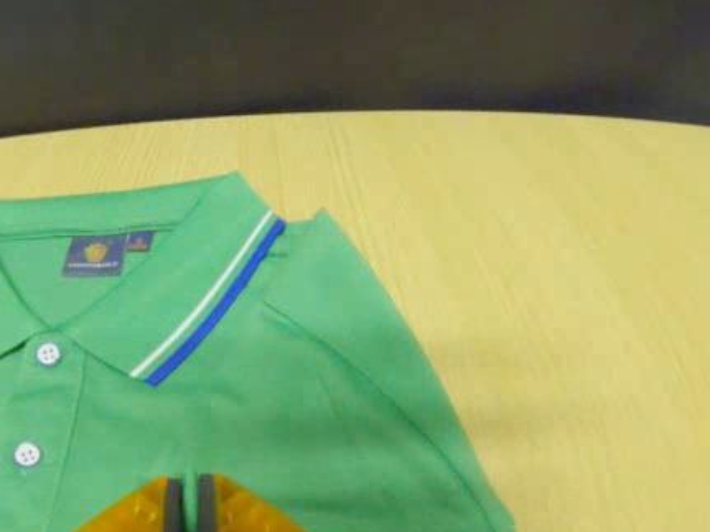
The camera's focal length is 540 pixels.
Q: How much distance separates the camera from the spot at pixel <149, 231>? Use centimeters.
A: About 23.2 cm from the camera.
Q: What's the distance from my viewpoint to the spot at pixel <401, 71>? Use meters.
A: It's roughly 0.343 m from the lens.
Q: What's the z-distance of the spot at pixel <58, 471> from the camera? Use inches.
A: Somewhere near 5.4 in.
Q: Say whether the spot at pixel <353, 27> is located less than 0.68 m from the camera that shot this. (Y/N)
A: Y
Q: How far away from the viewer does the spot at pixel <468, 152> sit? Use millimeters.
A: 315 mm or so.
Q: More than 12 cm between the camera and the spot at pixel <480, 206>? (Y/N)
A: Y
